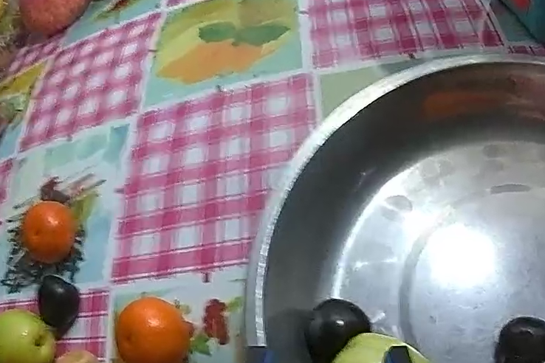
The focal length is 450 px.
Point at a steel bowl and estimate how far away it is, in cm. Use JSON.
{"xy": [467, 194], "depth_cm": 21.4}
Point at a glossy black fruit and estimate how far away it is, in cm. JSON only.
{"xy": [336, 321], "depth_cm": 18.0}
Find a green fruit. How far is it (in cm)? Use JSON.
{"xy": [16, 341], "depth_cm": 19.4}
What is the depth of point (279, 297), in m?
0.18
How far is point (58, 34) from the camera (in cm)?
37.9
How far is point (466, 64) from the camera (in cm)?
20.6
